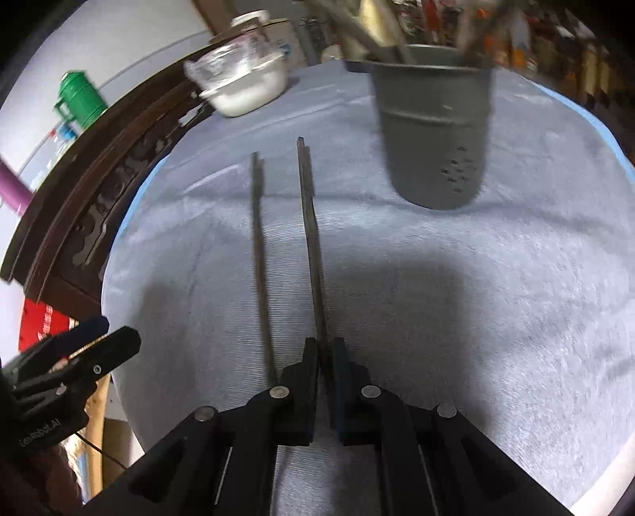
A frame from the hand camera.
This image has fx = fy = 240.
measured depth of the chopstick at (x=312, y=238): 0.165 meters
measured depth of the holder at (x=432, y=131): 0.097 meters
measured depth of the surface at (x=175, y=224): 0.242 meters
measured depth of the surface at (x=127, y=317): 0.201 meters
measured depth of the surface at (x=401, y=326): 0.121 meters
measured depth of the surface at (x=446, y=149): 0.103 meters
